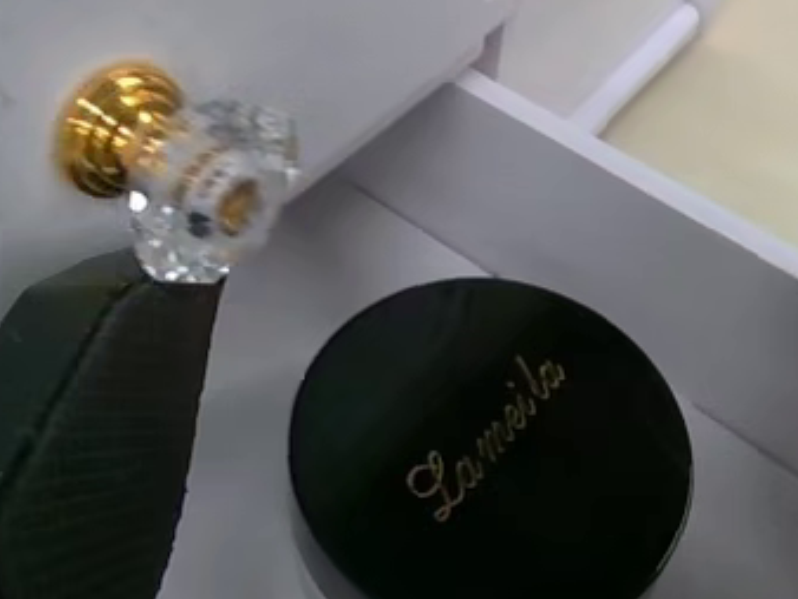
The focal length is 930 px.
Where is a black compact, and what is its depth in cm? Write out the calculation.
Location: (489, 479)
Edge pixels: (315, 361), (648, 588)
Size in pixels = √((648 − 315)² + (588 − 361)²) = 403 px
Actual size ≈ 4.6 cm
Depth = focal length × actual size / size in pixels = 930 × 4.6 / 403 = 10.6 cm
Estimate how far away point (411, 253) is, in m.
0.176
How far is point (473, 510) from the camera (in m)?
0.101
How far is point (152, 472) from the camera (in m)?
0.077
